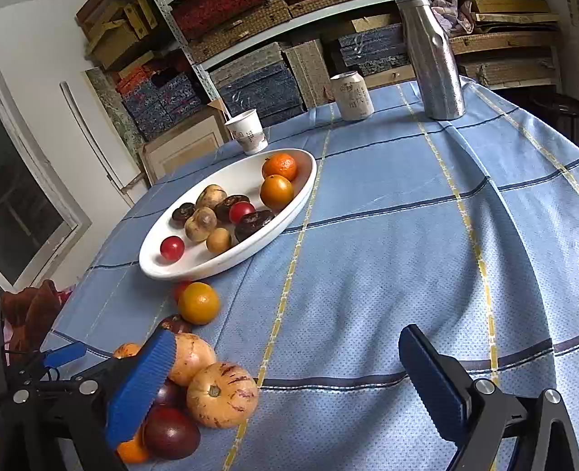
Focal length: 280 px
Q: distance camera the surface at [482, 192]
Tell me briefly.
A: The surface at [482, 192] sits 8.2 inches from the camera.
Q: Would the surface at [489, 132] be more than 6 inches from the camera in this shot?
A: yep
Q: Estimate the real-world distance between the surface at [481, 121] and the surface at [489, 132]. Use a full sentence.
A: A straight line from the surface at [481, 121] to the surface at [489, 132] would be 1.7 inches long.
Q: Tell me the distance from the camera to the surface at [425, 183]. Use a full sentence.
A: From the lens, the surface at [425, 183] is about 10.3 inches away.
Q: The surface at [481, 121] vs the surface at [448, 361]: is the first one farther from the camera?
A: yep
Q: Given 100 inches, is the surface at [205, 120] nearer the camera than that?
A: yep
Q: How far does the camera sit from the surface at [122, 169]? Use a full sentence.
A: Along the camera's viewing axis, the surface at [122, 169] is 57.4 inches out.
